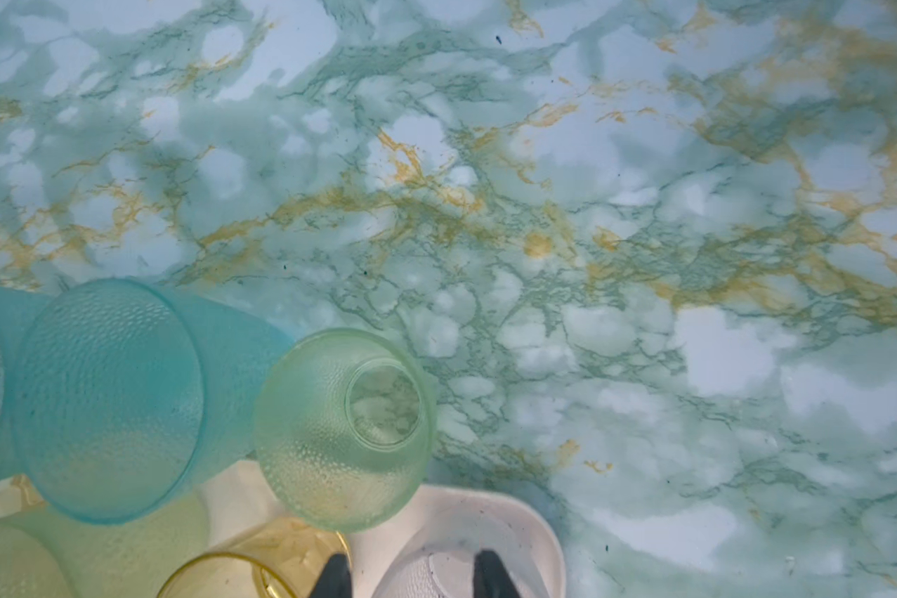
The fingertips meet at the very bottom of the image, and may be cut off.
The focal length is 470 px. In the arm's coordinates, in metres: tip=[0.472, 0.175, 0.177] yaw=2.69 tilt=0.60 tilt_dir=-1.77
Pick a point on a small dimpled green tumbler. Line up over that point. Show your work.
Small dimpled green tumbler: pixel (327, 473)
Spot straight below the gripper: (451, 442)
Offset right in the image ~ -0.045 m
Offset up in the image ~ -0.001 m
Image right, in the arm's axes = (cos(yaw), sin(yaw)) = (cos(2.69), sin(2.69)) = (-0.900, 0.436)
Image up, in the arm's axes = (-sin(yaw), cos(yaw)) = (-0.436, -0.900)
Move = offset right * image right + offset up * image up = -0.045 * (-0.900, 0.436) + (-0.001) * (-0.436, -0.900) = (0.041, -0.019) m
Goal = tip + move = (0.472, 0.175) + (0.041, -0.019) = (0.513, 0.156) m
Distance to move = sqrt(0.041**2 + (-0.019)**2) = 0.045 m
Already lined up (within 0.02 m)? 0.045 >= 0.02, so no
